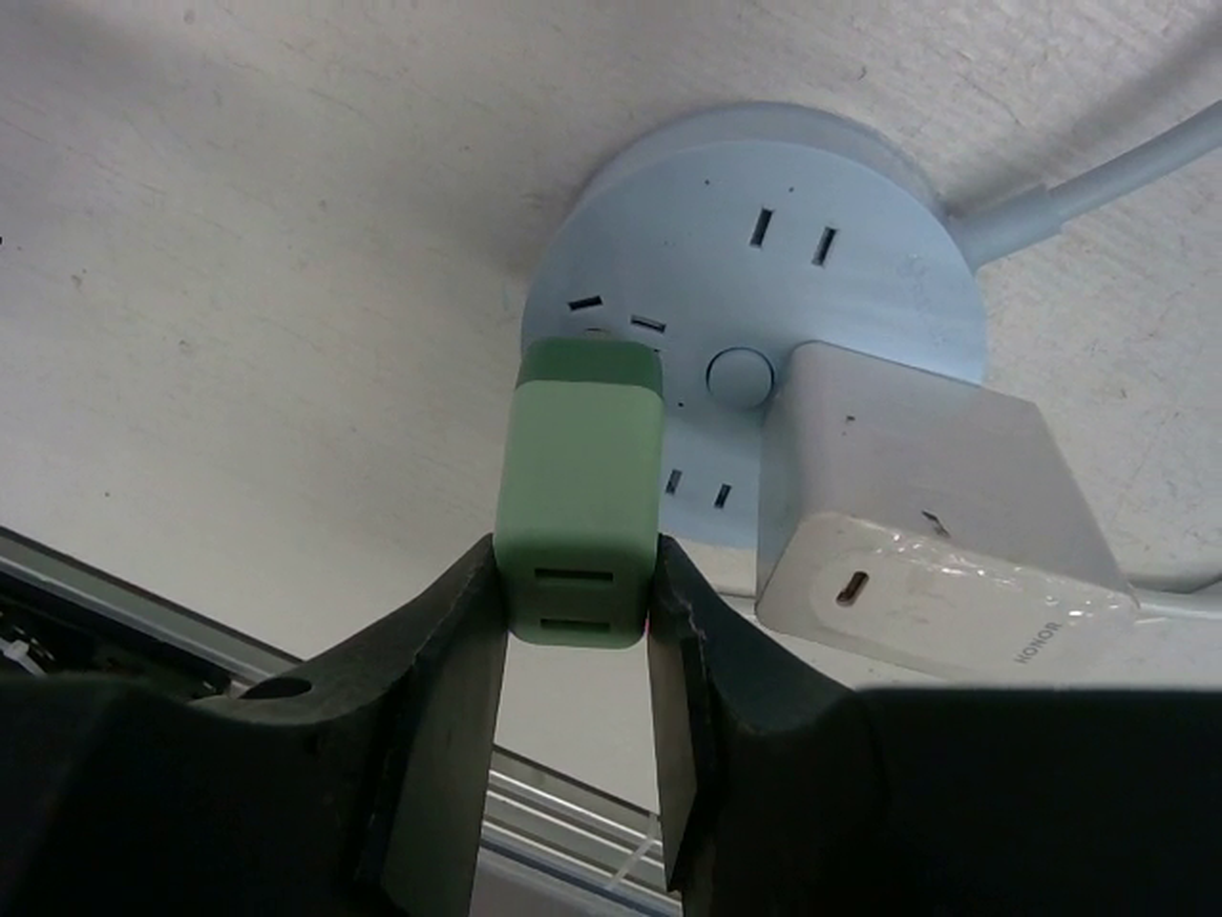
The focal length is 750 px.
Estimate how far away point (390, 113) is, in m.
0.17
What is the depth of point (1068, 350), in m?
0.18
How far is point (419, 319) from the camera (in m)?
0.21
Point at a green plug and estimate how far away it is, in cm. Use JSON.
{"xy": [575, 539], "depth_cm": 11.8}
